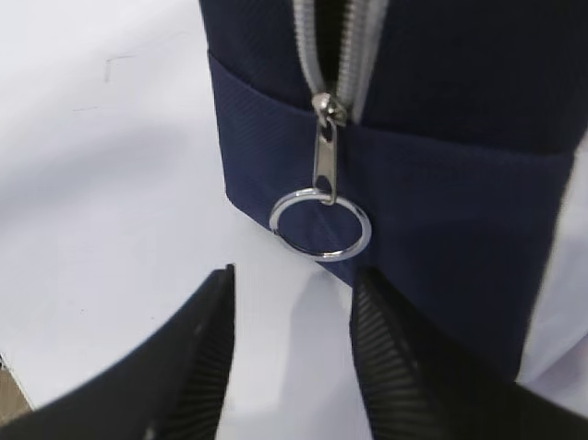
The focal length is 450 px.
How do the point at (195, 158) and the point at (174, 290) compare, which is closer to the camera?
Pretty sure it's the point at (174, 290).

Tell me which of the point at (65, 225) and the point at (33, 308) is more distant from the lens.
Probably the point at (65, 225).

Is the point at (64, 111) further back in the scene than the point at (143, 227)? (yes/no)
yes

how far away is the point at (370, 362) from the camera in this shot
I'd say 10.3 cm.

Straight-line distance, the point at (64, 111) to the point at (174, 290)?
That's roughly 16.8 cm.

